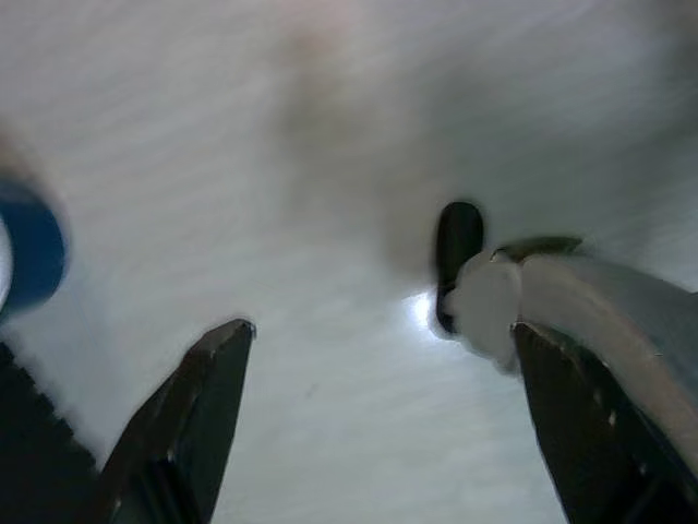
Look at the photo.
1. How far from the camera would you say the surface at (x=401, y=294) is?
0.59 m.
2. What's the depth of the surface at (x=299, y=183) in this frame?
0.58 m.
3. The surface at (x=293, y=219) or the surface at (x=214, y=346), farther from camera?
The surface at (x=293, y=219).
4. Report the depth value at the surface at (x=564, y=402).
0.09 m.
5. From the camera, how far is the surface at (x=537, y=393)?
0.10 m.
